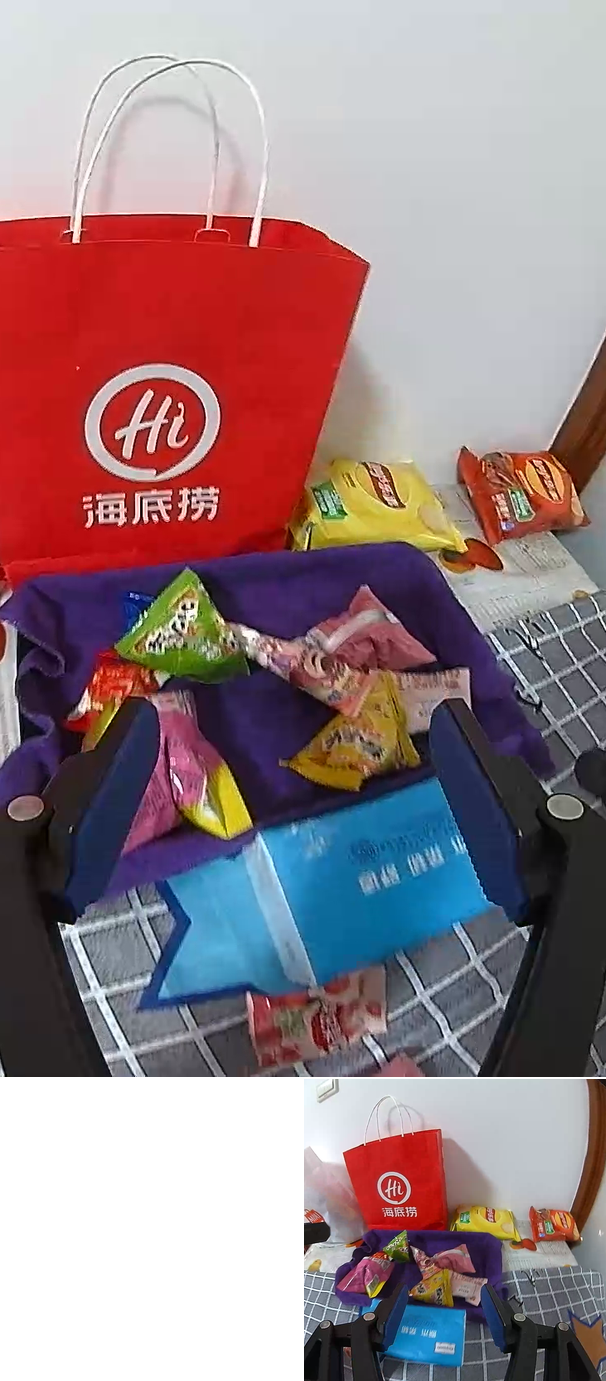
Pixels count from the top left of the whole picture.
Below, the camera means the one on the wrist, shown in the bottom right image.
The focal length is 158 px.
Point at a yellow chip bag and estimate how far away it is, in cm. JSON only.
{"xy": [485, 1222], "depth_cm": 40.3}
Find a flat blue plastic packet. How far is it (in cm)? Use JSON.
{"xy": [431, 1338], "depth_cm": 18.5}
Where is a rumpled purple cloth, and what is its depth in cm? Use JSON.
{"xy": [482, 1246], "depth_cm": 36.4}
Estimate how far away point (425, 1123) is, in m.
0.303
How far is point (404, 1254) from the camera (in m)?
0.325
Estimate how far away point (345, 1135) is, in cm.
30.2
